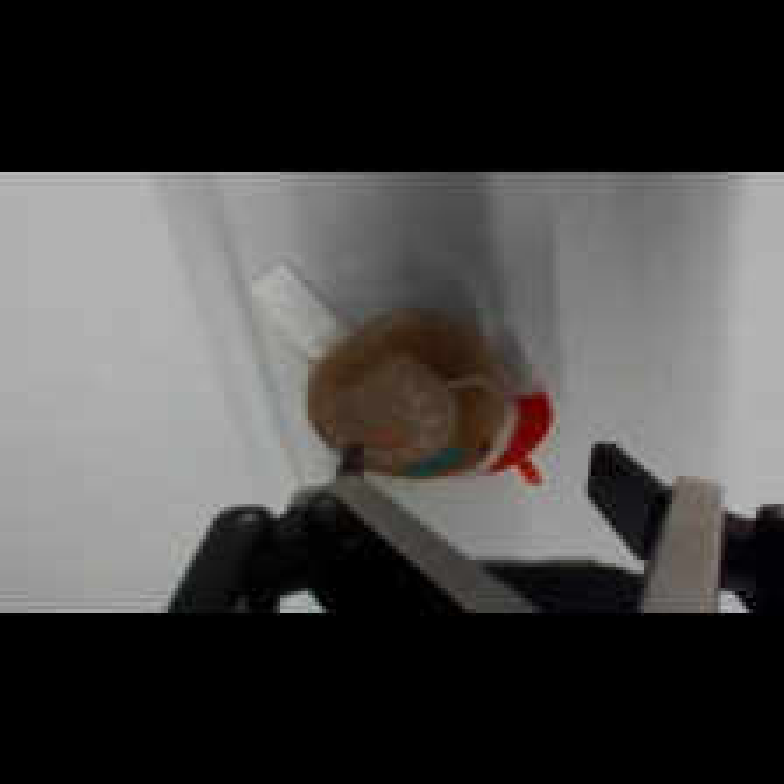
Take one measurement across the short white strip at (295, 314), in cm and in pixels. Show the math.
Actual size ≈ 2.9 cm
Edge pixels: (282, 326), (316, 296)
Apparent size = √((316 - 282)² + (326 - 296)²) = 45 px
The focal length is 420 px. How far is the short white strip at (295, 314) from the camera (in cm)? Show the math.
Depth = focal length · actual size / apparent size = 420 · 2.9 / 45 = 27.1 cm
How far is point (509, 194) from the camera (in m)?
0.242
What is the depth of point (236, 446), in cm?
29.7
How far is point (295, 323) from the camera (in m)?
0.269
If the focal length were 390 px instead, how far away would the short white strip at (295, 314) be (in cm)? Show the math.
Depth = focal length · actual size / apparent size = 390 · 2.9 / 45 = 25.1 cm
